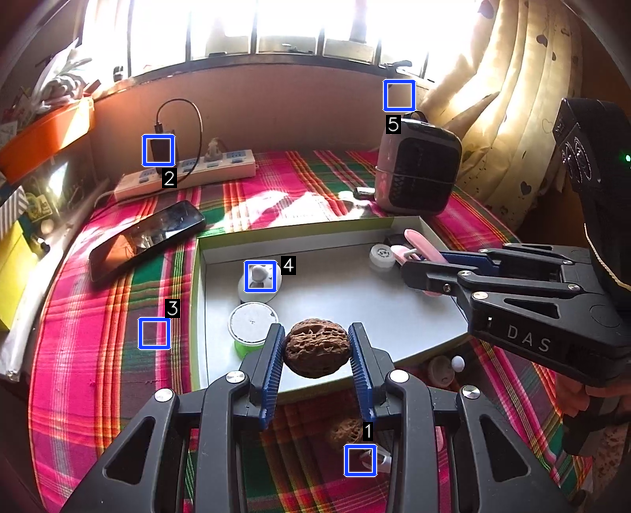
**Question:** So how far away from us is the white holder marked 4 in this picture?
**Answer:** 19.2 centimetres

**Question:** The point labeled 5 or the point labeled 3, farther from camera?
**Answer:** The point labeled 5

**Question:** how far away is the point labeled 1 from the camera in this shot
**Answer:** 12.2 centimetres

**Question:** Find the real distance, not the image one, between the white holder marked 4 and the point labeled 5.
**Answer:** 55.6 centimetres

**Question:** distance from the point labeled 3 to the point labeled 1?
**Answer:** 18.9 centimetres

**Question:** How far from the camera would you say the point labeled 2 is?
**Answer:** 29.5 centimetres

